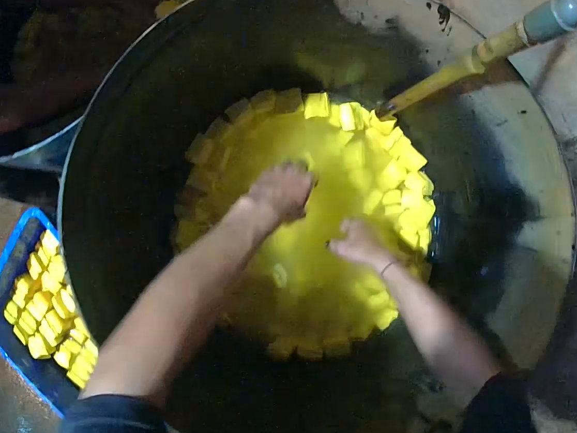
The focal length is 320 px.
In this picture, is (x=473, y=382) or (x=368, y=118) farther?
(x=368, y=118)

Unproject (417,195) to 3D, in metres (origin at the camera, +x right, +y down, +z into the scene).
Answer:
(0.274, -0.044, 0.642)

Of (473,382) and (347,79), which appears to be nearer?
(473,382)

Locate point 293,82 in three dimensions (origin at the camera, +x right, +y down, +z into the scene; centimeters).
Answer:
(0.8, -26.8, 60.1)

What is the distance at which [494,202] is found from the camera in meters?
0.484

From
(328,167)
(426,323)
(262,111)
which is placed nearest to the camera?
(426,323)

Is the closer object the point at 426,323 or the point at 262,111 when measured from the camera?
the point at 426,323

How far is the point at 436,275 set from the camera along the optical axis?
0.640 metres

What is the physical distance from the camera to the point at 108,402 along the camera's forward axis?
16.7 centimetres

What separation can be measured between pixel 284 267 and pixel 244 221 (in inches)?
12.71

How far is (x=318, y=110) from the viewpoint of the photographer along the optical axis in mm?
623

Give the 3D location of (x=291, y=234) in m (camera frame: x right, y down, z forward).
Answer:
(0.007, 0.036, 0.654)

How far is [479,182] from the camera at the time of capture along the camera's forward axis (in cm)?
51.4

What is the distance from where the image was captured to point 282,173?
428mm

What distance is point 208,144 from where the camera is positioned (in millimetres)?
580

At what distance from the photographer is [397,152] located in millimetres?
642

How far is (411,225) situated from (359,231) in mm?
195

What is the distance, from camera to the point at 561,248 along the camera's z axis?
0.337 metres

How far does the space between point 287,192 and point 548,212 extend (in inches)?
15.58

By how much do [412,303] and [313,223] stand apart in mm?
327

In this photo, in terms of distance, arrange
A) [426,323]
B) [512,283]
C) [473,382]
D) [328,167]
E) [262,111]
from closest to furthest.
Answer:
1. [473,382]
2. [426,323]
3. [512,283]
4. [262,111]
5. [328,167]

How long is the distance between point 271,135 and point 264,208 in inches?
13.27

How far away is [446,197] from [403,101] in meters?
0.246
